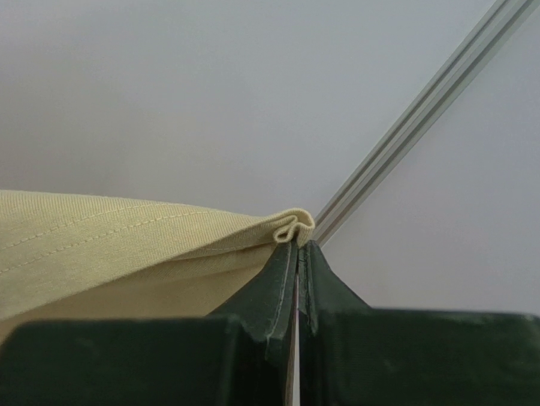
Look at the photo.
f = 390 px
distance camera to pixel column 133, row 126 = 19.8 in
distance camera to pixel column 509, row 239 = 18.6 in
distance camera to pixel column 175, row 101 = 19.3 in
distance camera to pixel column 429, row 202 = 21.1 in
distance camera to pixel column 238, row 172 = 22.5 in
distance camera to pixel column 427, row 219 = 21.3 in
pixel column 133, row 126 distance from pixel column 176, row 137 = 2.1 in
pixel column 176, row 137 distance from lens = 20.5 in
